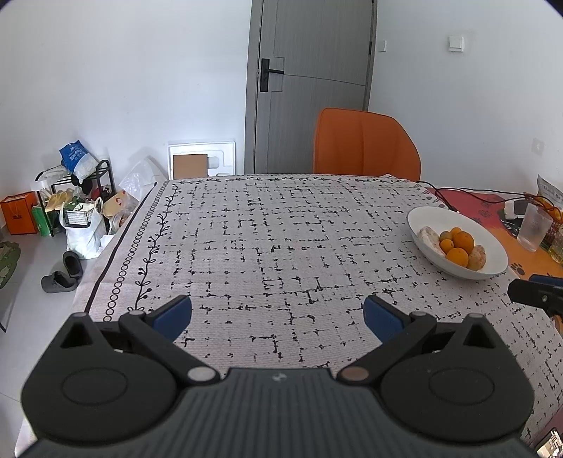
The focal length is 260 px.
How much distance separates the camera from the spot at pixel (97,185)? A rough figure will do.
About 143 cm
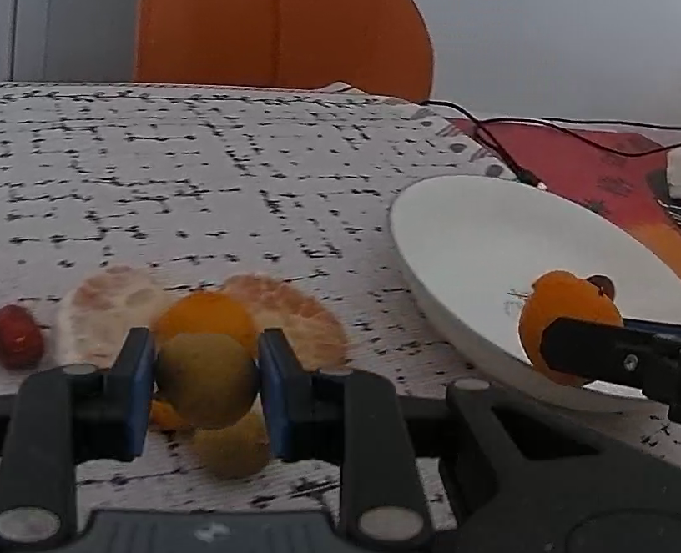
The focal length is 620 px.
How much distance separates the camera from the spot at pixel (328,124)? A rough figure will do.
About 51 cm
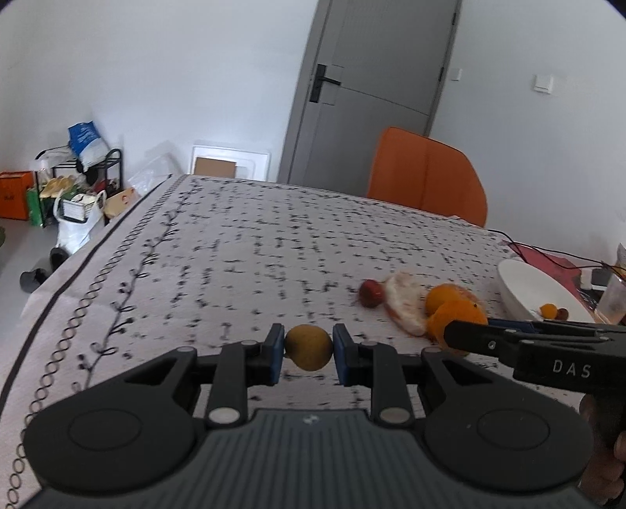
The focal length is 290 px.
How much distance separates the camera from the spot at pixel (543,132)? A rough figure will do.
About 81 cm
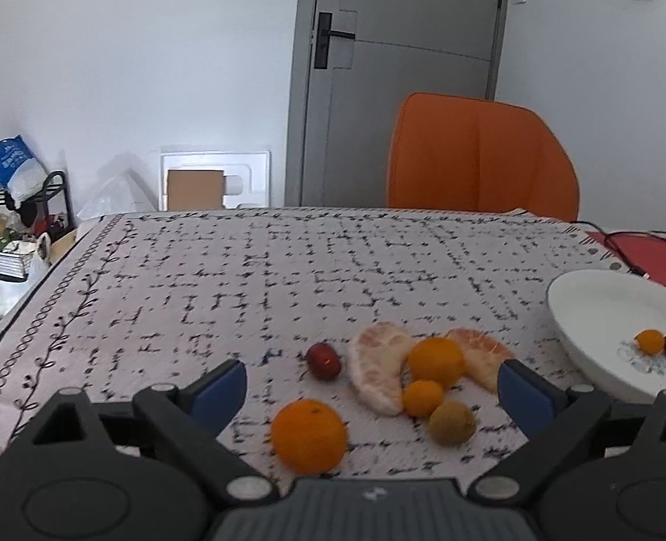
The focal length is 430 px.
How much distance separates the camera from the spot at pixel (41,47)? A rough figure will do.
About 131 cm
